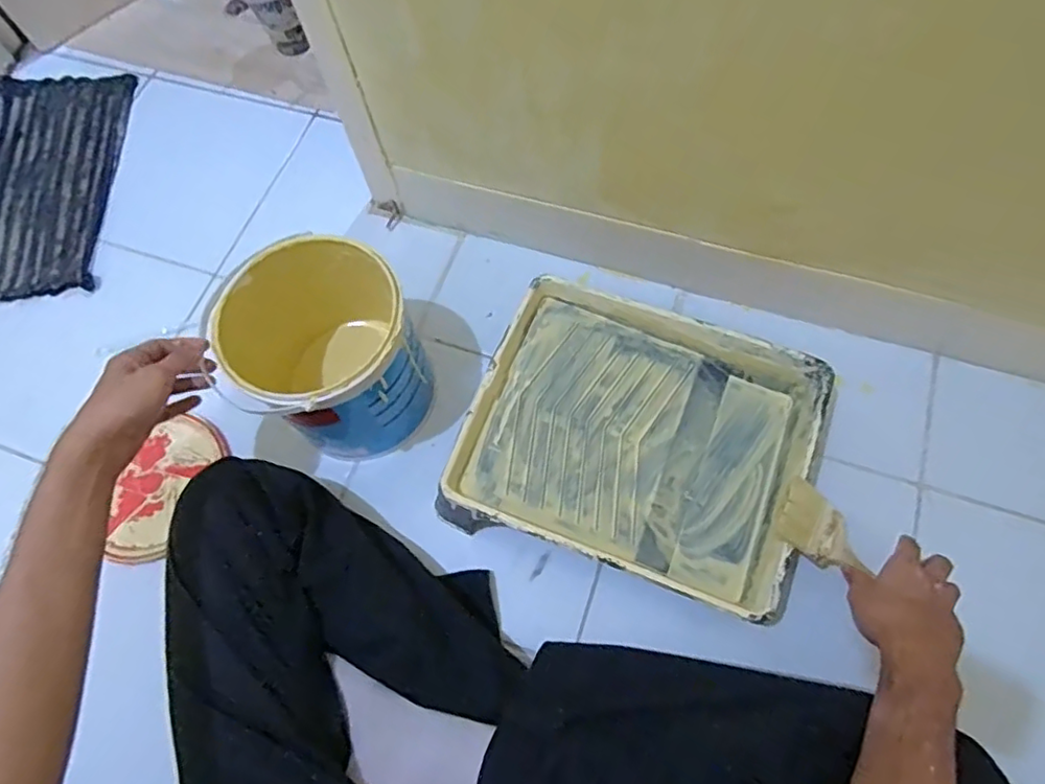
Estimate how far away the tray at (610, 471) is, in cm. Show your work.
Edge pixels: (448, 458), (797, 566)
True size ≈ 39.3 cm
Size in the image = √((797 − 448)² + (566 − 458)²) = 365 px
Focal length ≈ 630 px
Depth = focal length × true size ÷ size in the image = 630 × 39.3 ÷ 365 = 67.8 cm
